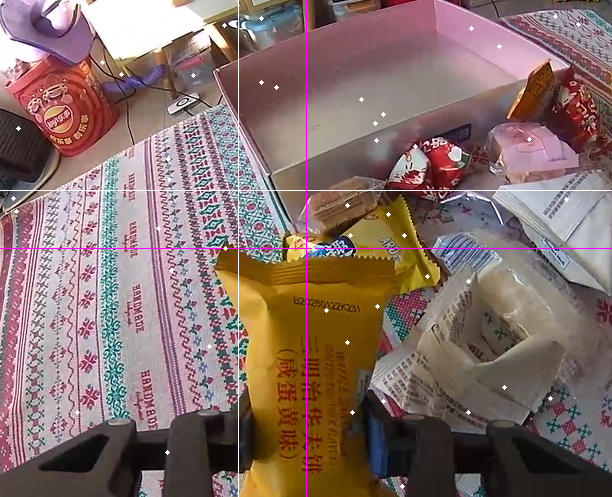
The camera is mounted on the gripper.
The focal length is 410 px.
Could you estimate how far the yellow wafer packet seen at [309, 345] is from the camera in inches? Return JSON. {"answer_in": 4.8}
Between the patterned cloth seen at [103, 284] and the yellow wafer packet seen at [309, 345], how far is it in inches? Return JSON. {"answer_in": 9.0}
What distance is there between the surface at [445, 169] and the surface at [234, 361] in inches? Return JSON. {"answer_in": 6.5}
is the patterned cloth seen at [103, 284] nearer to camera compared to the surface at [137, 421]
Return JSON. {"answer": false}
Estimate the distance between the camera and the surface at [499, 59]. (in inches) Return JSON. {"answer_in": 12.8}
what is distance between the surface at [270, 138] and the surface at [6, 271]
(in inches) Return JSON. {"answer_in": 11.8}
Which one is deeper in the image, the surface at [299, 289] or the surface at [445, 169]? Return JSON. {"answer": "surface at [445, 169]"}
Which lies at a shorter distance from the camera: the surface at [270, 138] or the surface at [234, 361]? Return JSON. {"answer": "surface at [234, 361]"}
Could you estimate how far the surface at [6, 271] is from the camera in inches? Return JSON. {"answer_in": 13.5}
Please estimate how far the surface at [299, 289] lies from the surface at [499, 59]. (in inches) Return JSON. {"answer_in": 13.0}
